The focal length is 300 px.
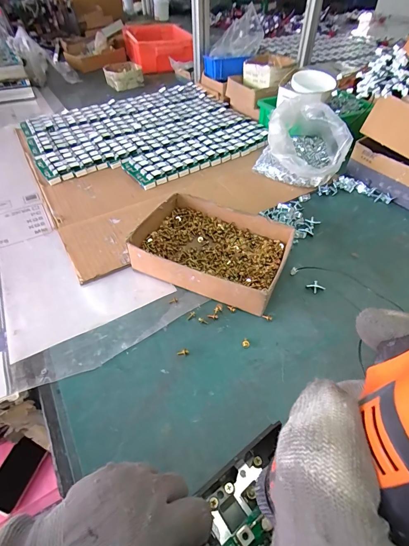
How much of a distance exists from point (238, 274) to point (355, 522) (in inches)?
14.26

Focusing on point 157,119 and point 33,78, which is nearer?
point 157,119

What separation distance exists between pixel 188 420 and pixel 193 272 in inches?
6.83

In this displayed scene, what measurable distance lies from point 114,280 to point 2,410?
0.655ft

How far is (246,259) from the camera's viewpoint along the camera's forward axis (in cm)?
45.0

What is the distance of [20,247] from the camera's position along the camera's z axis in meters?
0.496

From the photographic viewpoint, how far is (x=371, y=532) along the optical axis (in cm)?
6.8

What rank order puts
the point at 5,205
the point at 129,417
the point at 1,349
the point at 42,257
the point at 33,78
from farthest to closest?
the point at 33,78, the point at 5,205, the point at 42,257, the point at 1,349, the point at 129,417

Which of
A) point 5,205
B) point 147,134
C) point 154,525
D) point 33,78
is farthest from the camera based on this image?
point 33,78

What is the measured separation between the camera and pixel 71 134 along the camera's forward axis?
0.750 meters

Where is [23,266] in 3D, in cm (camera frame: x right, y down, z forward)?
(-28.1, -1.1, 46.4)

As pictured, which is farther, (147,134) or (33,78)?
(33,78)

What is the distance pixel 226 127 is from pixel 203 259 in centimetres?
48.9

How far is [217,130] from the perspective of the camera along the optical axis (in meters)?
0.768

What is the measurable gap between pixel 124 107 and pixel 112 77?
1.246ft

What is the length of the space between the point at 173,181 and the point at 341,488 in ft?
1.988

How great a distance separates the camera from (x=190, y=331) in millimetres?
383

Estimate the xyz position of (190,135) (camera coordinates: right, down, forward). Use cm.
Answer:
(-3.5, -33.7, 73.8)

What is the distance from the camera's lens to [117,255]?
1.540ft

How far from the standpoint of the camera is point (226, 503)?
0.784ft

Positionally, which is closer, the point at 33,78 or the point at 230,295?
the point at 230,295

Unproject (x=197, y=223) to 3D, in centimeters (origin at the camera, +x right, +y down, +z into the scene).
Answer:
(-1.2, -8.2, 50.0)

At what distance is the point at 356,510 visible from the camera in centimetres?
7.0
